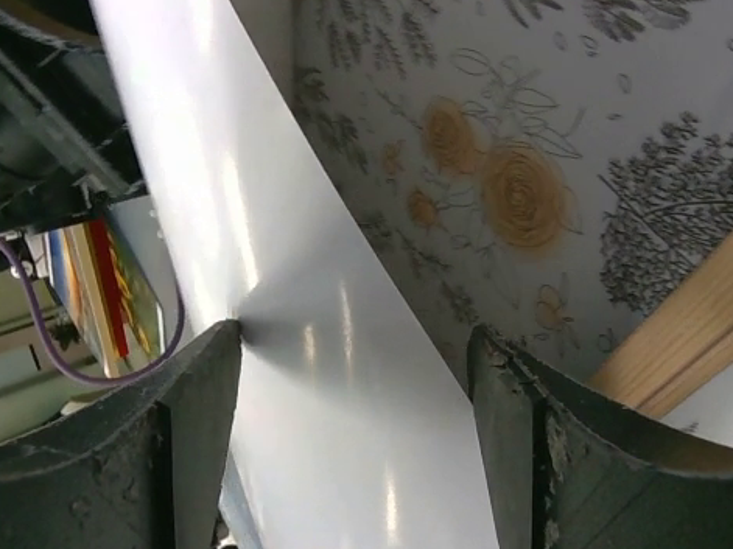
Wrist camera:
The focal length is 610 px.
**Say the depth of the spot at pixel [288, 476].**
0.180 m.

**depth from camera for the spot at pixel [671, 136]**
0.160 m.

**how far between the spot at pixel [587, 170] and the spot at pixel [671, 136]**
0.029 m.

